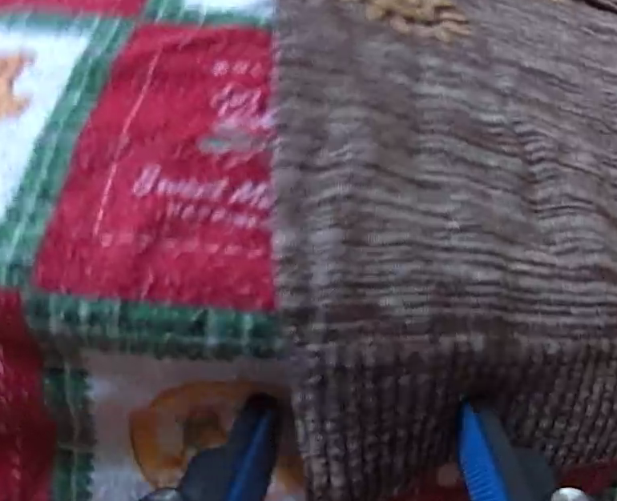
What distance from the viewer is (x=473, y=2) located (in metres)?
0.197

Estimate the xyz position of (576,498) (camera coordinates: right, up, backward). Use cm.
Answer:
(4.5, -4.2, -6.6)

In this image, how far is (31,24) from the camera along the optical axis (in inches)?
5.15

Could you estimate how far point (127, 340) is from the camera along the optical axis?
0.091 m

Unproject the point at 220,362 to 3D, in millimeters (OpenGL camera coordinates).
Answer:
(-18, -22, -94)

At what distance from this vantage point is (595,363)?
108 millimetres

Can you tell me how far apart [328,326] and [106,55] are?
0.102m

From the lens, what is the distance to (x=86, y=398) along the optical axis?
0.093m

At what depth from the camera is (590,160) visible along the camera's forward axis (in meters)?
0.147

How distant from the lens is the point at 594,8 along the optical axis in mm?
276

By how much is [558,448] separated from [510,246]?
56 mm

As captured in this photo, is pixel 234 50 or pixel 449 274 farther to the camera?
pixel 234 50

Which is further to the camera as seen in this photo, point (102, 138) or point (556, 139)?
point (556, 139)

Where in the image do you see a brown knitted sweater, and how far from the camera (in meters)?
(509,156), 0.135 meters

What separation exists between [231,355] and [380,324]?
0.100ft

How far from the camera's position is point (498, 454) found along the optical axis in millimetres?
82

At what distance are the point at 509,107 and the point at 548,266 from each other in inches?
2.48

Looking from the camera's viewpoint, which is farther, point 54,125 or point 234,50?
point 234,50
